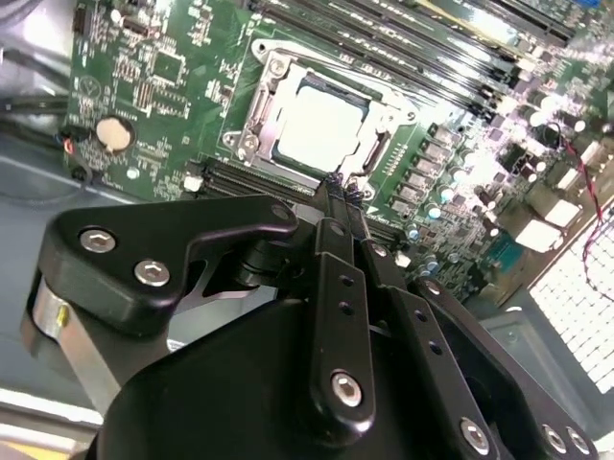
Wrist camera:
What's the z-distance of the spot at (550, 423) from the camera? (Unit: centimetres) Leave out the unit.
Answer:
8.0
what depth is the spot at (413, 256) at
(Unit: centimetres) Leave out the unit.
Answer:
25.7
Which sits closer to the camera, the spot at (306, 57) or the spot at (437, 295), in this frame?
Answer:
spot at (437, 295)
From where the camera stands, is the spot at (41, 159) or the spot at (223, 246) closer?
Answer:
spot at (223, 246)
